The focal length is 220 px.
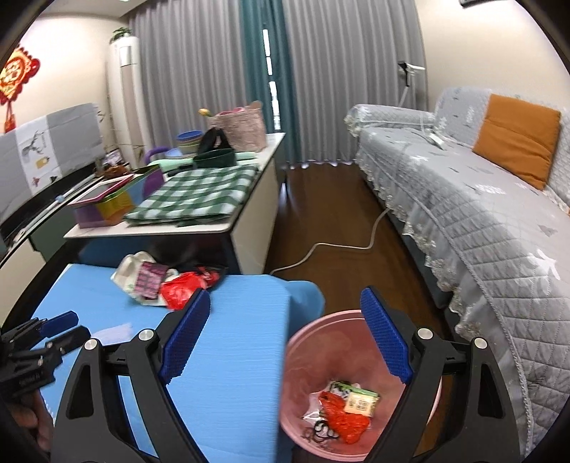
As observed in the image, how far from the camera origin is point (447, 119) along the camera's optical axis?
3.575 ft

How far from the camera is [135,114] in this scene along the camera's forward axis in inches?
58.12

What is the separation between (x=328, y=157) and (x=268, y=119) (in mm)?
705

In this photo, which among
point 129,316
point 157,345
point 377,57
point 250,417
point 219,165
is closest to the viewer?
point 157,345

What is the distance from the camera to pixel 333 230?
3.428ft

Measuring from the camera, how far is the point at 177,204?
407 millimetres

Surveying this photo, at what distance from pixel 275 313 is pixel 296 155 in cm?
193.8

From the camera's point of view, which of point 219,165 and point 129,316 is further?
point 219,165

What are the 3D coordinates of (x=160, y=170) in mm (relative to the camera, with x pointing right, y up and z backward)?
(-368, 189, -554)

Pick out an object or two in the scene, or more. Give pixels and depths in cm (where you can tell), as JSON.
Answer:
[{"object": "tissue pack", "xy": [360, 401], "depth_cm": 35.8}, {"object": "white low table", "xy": [221, 227], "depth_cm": 34.5}, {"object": "green checked cloth", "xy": [200, 192], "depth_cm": 45.7}, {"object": "pink bin", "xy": [321, 346], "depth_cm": 35.2}, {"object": "white cable", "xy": [338, 245]}, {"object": "grey sofa", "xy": [481, 213]}]

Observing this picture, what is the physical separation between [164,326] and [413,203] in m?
0.81

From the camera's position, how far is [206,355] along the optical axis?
25.7 centimetres

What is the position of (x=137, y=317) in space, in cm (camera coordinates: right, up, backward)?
(-26.7, -15.1, -31.0)

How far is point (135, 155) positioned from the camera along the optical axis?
63.27 inches

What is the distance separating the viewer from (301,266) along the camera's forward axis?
2.811 ft

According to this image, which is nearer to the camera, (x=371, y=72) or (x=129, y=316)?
(x=129, y=316)

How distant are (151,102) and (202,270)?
94.56 inches

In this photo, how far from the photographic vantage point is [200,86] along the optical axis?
1.70 meters
